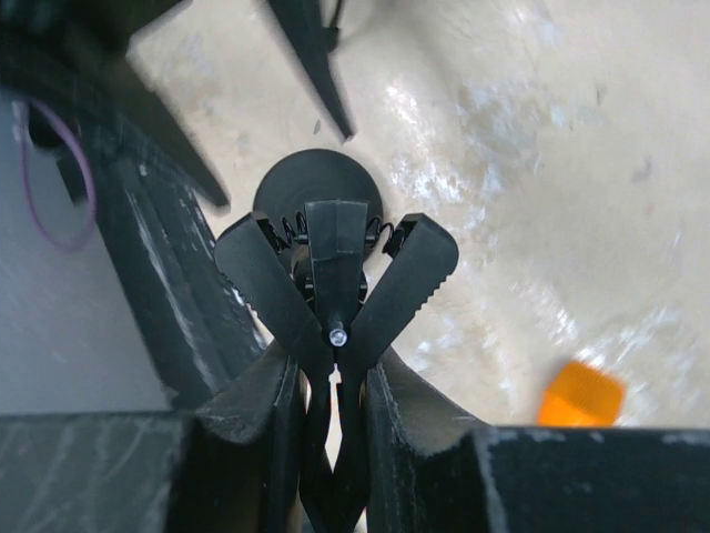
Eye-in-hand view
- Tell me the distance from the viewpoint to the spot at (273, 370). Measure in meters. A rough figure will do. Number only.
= 0.10
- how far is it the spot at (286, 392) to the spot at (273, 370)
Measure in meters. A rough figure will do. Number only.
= 0.01
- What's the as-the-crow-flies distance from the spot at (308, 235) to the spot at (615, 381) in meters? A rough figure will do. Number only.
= 0.31
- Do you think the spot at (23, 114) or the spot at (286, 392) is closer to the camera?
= spot at (286, 392)
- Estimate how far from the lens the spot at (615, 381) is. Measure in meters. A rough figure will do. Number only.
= 0.34
